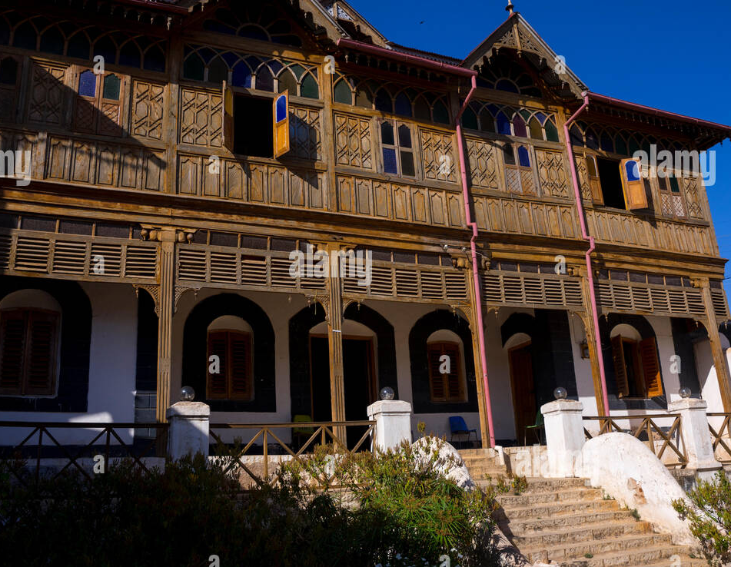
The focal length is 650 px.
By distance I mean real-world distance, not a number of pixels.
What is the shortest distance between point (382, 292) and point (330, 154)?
10.1ft

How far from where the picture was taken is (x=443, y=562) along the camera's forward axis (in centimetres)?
671

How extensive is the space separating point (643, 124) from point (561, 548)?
12.6 metres

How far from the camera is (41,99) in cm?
1164

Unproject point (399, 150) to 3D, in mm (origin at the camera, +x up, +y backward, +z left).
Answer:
(2903, -14359, -728)

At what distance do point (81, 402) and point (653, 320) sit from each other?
14.0 metres

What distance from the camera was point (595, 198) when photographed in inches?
642

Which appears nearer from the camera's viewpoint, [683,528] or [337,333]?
[683,528]

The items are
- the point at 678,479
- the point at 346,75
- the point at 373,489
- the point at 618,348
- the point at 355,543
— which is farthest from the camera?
the point at 618,348

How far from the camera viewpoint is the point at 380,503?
303 inches

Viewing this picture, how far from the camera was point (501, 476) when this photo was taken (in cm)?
1015

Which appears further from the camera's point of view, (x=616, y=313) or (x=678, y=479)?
(x=616, y=313)

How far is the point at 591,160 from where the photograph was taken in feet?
54.8

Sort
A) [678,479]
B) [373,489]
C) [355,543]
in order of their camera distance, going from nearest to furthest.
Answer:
[355,543]
[373,489]
[678,479]

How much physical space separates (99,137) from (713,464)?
41.4 ft

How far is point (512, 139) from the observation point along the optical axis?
15849mm

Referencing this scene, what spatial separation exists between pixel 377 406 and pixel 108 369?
545 cm

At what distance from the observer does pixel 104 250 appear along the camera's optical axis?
11301mm

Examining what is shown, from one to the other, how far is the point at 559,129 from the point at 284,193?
7.68 metres

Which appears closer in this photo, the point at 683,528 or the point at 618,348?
the point at 683,528

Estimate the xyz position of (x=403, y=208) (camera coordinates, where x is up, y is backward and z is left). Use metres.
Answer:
(1.59, -13.90, -0.79)

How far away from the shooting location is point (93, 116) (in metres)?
11.9

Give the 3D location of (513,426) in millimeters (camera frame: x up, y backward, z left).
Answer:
(-3577, -16366, -3683)
